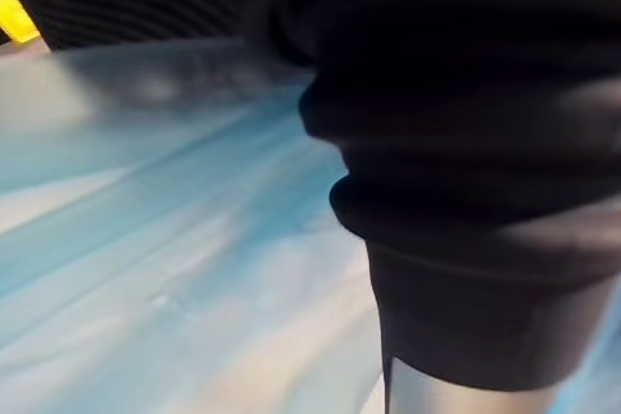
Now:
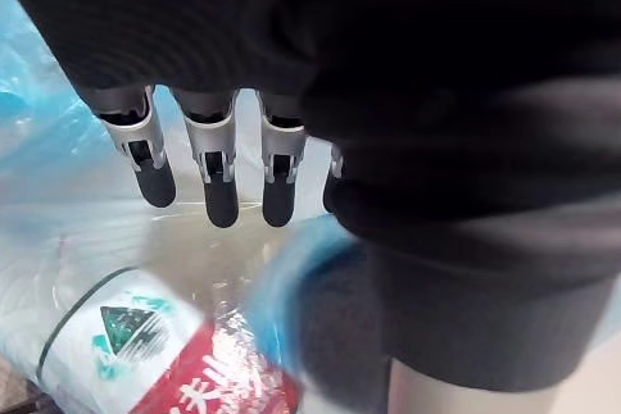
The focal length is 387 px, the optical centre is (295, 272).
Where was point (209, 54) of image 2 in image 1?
on the gripper
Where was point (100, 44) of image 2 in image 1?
on the gripper
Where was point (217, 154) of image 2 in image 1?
moved
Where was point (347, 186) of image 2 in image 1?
on the gripper
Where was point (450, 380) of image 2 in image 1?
on the gripper
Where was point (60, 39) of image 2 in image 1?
on the gripper
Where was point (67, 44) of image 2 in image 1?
on the gripper
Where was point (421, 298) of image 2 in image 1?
on the gripper
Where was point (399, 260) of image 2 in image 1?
on the gripper
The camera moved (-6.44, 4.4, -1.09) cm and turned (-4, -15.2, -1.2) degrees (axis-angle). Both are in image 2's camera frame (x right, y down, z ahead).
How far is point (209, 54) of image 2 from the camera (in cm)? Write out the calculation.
In image 1: it moves with the camera, so can't triangulate
Depth by eye ≈ 6.9 cm
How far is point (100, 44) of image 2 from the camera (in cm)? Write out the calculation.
In image 1: it moves with the camera, so can't triangulate
Depth by eye ≈ 6.9 cm
